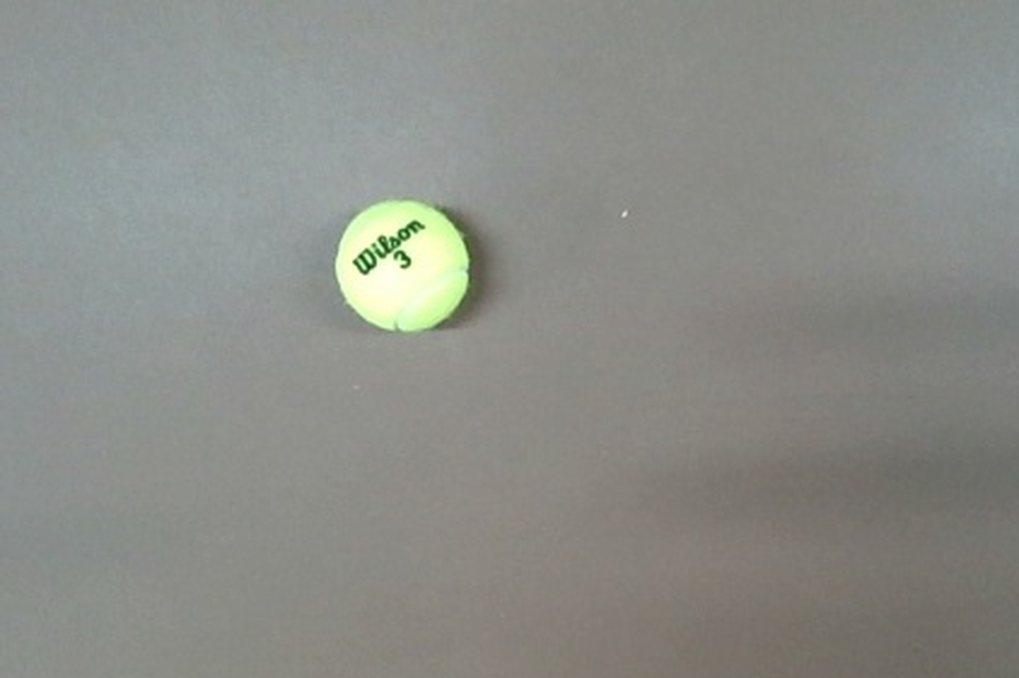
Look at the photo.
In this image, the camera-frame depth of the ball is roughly 18.4 inches.
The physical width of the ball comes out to 2.6 inches.
